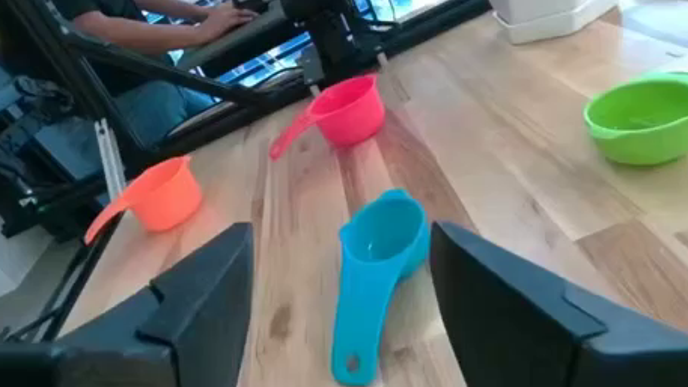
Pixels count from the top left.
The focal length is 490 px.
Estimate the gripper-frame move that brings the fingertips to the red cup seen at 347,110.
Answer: 0.034 m right / 0.074 m down / 0.387 m forward
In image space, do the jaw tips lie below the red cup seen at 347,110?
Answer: yes
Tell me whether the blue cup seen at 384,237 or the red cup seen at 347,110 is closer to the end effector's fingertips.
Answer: the blue cup
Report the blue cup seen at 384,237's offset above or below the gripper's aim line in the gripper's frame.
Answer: 0.121 m down
